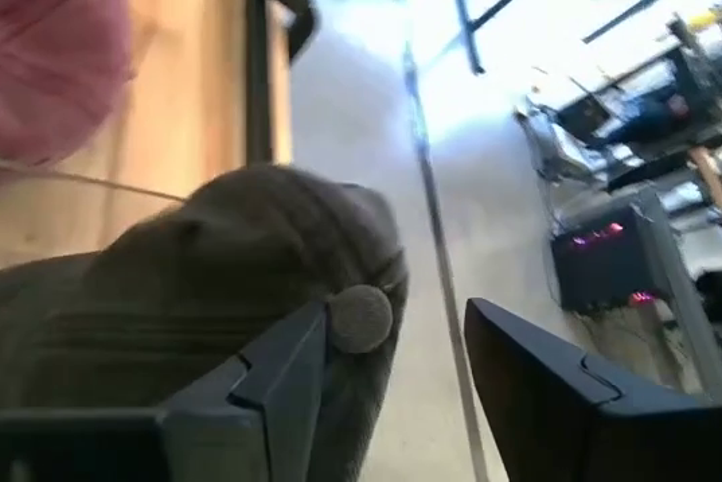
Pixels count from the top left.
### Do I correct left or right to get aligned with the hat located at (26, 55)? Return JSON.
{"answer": "left"}

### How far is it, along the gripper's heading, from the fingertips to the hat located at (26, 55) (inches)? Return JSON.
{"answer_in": 5.5}

